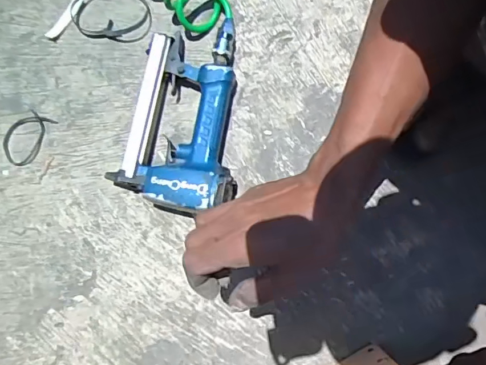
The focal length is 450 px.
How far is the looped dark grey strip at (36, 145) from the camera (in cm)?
54.2
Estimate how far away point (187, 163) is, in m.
0.507
